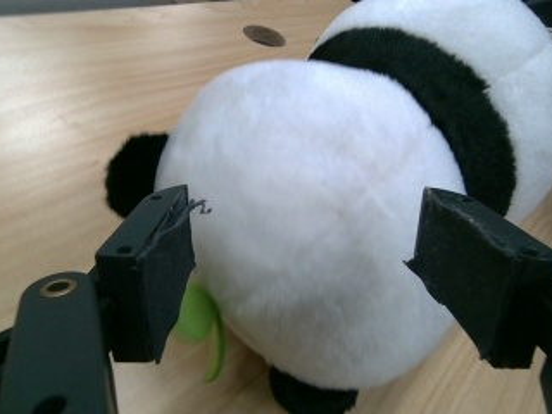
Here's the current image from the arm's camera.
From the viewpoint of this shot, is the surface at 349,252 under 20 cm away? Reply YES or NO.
YES
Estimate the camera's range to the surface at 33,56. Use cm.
27.8 cm
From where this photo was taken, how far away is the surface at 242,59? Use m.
0.362 m
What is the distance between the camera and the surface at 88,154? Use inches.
9.0 in
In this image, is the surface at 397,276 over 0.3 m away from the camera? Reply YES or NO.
NO
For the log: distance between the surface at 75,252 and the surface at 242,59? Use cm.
25.3 cm
